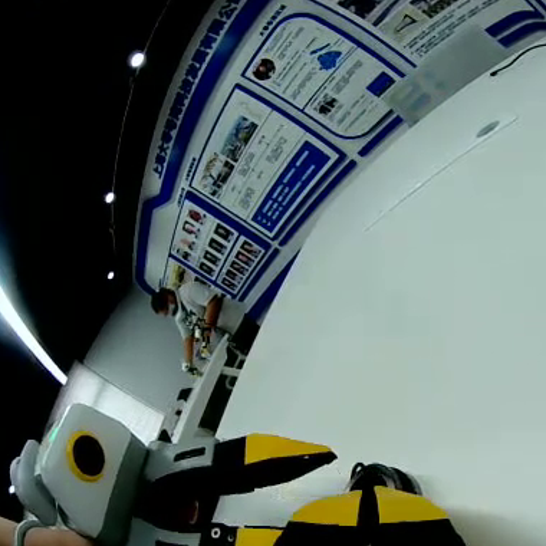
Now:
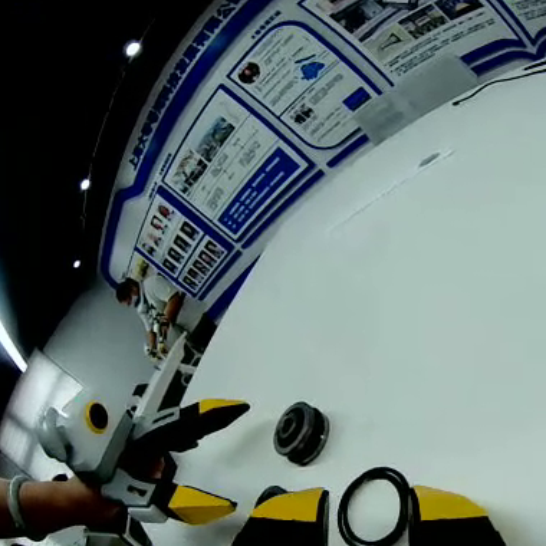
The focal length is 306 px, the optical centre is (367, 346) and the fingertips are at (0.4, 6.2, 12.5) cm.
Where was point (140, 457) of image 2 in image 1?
[162, 503]
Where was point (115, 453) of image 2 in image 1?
[121, 504]
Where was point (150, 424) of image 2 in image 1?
[171, 461]
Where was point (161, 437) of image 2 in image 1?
[187, 482]
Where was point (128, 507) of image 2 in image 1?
out of view
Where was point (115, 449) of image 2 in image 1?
[121, 499]
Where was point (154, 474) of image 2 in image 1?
[189, 521]
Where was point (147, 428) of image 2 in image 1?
[166, 468]
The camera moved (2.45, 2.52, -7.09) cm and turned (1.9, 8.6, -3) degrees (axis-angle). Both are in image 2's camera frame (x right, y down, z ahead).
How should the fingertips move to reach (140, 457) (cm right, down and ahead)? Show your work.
In image 1: (162, 503)
Lens distortion: too large to triangulate
Estimated depth ≈ 20.6 cm
Right of the camera ≈ -20.6 cm
Down from the camera ≈ 10.1 cm
From the fingertips = (right, down, depth) - fingertips = (-20.6, 10.1, 20.6) - (0.4, 6.2, 12.5) = (-21.0, 3.9, 8.1) cm
Between the fingers? no
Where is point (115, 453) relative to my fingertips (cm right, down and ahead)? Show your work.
In image 1: (121, 504)
Lens distortion: too large to triangulate
Estimated depth ≈ 18.1 cm
Right of the camera ≈ -21.4 cm
Down from the camera ≈ 9.1 cm
From the fingertips = (right, down, depth) - fingertips = (-21.4, 9.1, 18.1) - (0.4, 6.2, 12.5) = (-21.8, 2.9, 5.6) cm
Between the fingers? no
